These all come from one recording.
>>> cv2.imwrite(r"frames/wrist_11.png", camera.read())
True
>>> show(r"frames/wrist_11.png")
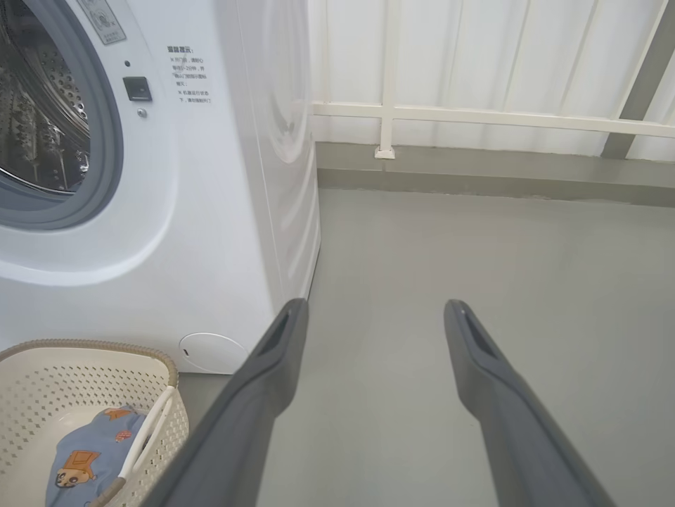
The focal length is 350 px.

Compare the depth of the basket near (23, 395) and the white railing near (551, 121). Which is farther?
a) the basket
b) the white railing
b
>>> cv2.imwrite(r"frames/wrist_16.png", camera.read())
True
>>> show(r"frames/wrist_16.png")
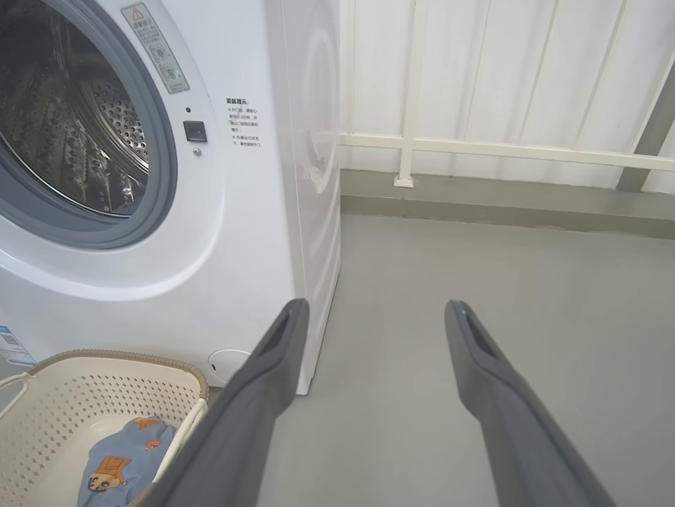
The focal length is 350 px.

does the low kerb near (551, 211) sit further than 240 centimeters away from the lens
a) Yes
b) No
b
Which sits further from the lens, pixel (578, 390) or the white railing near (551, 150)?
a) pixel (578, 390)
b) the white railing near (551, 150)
b
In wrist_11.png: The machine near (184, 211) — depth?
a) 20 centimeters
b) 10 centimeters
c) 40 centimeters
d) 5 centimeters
c
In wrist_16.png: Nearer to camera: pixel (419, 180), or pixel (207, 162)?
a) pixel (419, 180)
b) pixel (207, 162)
b
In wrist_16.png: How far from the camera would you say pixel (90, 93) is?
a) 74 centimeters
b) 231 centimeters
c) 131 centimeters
a
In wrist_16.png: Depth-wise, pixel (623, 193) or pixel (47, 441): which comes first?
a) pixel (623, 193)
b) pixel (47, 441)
b
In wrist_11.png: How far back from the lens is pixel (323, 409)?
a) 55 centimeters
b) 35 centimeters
a
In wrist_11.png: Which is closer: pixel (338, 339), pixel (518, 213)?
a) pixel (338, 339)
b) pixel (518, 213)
a
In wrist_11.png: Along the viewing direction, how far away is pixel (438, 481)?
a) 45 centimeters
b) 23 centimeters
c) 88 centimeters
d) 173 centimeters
a
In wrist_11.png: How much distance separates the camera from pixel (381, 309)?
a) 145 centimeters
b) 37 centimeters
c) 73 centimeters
c
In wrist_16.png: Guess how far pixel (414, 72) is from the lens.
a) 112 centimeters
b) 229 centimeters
a
